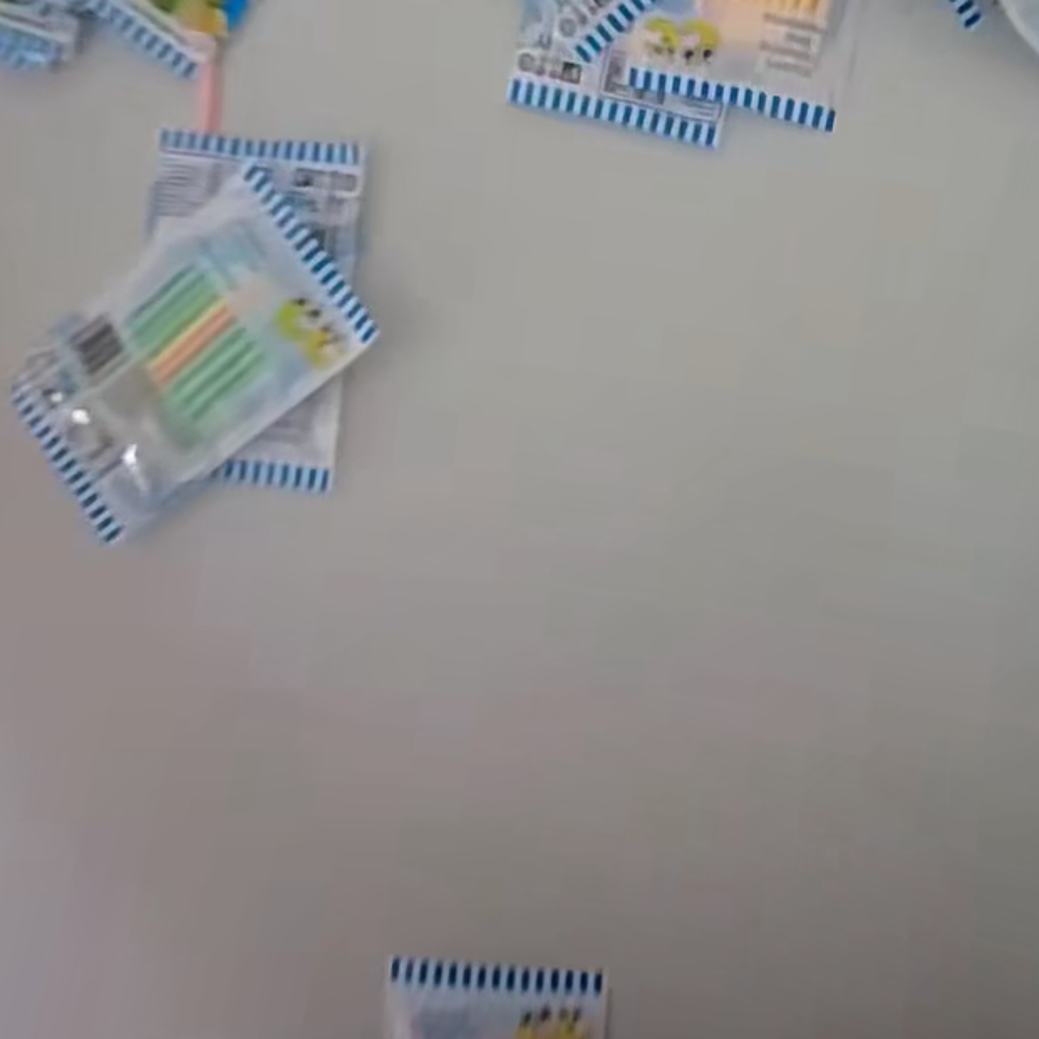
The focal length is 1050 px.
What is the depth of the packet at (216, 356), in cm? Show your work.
Endpoints: (45, 460), (322, 248)
Actual size: about 10.4 cm
Apparent size = sqrt((322 - 45)^2 + (460 - 248)^2) = 349 px
Depth = focal length * actual size / apparent size = 1050 * 10.4 / 349 = 31.3 cm
